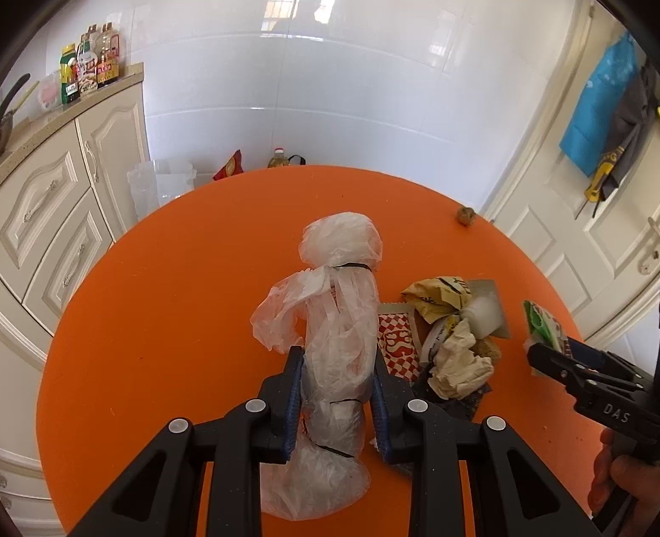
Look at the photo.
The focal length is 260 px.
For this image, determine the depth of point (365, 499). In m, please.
Roughly 0.124 m.
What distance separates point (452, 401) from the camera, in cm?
Roughly 16.7 cm.
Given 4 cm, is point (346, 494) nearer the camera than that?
No.
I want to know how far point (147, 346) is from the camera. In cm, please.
Roughly 16.2 cm.
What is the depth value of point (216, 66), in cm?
Roughly 46.7 cm.
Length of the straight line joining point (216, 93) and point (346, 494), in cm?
Roughly 75.6 cm.
